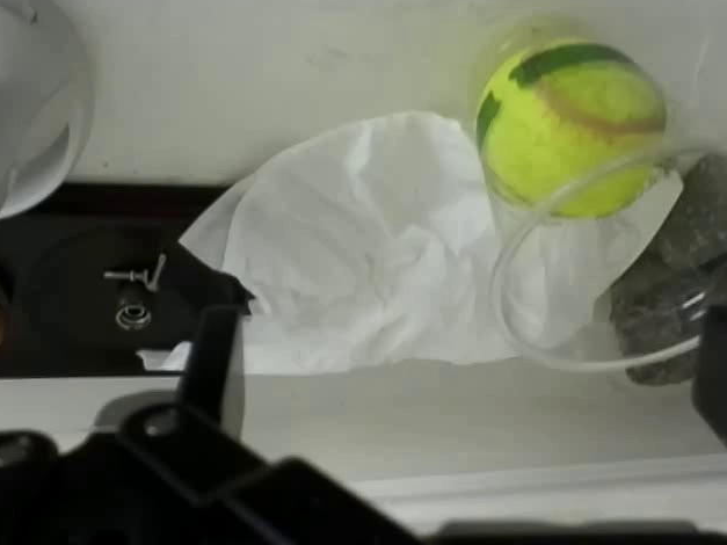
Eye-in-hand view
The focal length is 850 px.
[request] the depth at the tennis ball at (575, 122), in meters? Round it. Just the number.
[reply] 0.27
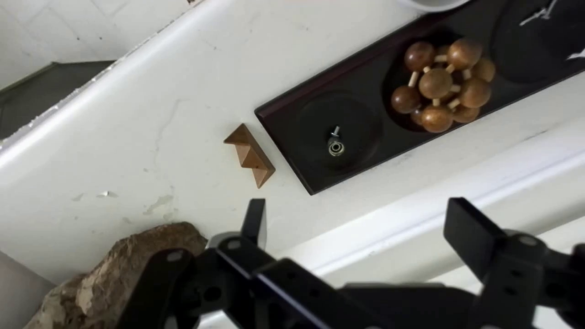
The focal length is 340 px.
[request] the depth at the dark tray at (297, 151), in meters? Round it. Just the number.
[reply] 0.33
